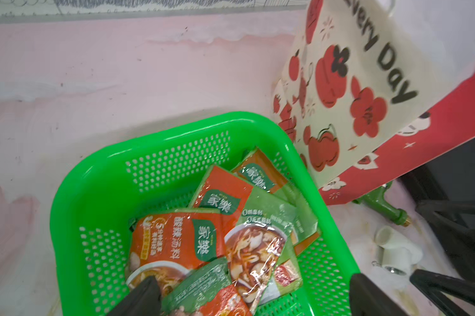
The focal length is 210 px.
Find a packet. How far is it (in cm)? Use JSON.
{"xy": [177, 238], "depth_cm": 24.5}
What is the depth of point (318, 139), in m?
0.25
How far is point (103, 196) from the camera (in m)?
0.24
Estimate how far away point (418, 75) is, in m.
0.13
